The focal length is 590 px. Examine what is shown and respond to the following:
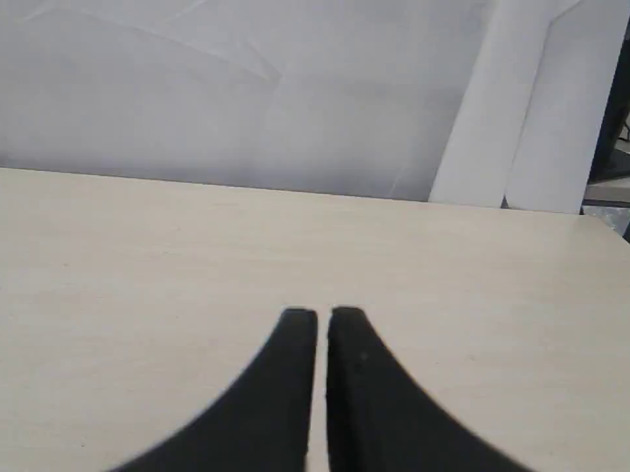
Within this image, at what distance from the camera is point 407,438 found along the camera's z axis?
0.232 ft

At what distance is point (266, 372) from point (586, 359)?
48.2cm

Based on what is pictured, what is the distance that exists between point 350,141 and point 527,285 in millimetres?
275

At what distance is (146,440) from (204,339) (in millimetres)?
102

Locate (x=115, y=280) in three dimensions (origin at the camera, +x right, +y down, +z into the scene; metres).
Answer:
(-0.168, 0.037, 0.497)

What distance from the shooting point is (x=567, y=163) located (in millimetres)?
777

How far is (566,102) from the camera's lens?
2.413ft

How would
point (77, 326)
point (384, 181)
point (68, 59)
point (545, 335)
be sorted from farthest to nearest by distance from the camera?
point (384, 181)
point (68, 59)
point (545, 335)
point (77, 326)

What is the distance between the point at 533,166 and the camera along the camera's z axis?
77.2cm

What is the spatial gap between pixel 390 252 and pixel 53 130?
412 millimetres

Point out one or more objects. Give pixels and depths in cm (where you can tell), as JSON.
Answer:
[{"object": "black post", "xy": [617, 98]}, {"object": "white column", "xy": [522, 105], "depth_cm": 72.5}]

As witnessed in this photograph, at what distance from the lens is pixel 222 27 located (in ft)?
2.126

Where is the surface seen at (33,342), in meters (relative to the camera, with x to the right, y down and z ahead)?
(-0.197, 0.074, 0.414)

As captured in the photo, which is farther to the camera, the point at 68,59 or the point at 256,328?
the point at 68,59

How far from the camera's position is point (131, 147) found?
70.2 centimetres

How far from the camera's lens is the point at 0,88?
0.650 metres

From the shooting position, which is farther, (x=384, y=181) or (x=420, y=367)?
(x=384, y=181)

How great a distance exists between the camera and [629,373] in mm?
493
